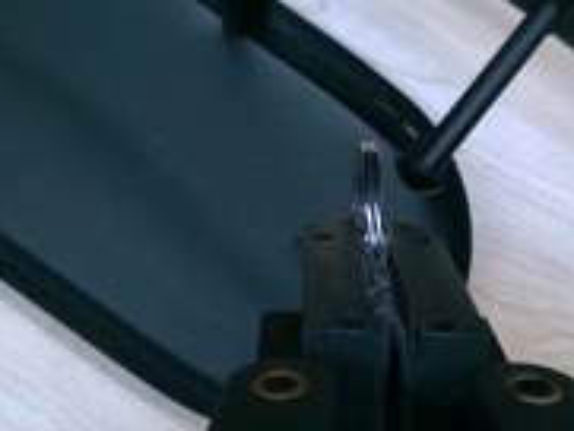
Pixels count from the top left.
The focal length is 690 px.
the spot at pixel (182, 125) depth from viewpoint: 12.1 inches
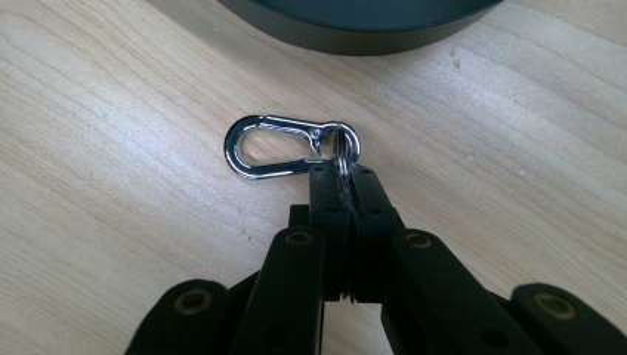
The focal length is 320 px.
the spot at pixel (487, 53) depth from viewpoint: 4.6 inches
